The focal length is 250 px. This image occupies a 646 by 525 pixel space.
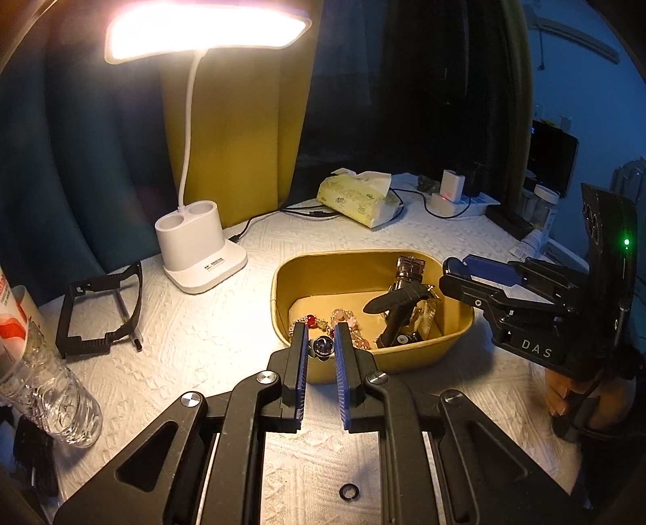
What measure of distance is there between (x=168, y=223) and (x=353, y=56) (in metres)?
0.553

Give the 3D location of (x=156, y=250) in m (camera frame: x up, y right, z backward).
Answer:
(0.021, -0.253, -0.327)

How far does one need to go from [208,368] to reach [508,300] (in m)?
0.240

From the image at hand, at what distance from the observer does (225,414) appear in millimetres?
60

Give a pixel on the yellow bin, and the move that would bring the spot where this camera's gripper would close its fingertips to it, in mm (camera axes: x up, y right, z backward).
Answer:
(404,360), offset (-37, 63, -37)

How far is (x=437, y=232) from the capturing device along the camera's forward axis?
397 millimetres

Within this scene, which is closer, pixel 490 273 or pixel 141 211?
pixel 490 273

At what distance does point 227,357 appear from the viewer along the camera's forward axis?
202 mm

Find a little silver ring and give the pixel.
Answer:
[322, 346]

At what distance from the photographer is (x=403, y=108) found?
61.3 centimetres

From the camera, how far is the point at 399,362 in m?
0.171

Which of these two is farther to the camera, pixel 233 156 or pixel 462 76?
pixel 462 76

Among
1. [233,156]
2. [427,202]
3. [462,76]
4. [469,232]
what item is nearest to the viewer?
[233,156]

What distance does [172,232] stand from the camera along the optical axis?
0.255 metres

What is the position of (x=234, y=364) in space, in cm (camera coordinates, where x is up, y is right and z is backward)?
(-8.8, -7.5, -19.7)

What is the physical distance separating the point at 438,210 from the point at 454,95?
0.714 m

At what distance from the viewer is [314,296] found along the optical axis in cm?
26.3

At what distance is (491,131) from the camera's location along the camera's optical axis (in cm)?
71.8

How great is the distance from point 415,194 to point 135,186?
1.825 feet
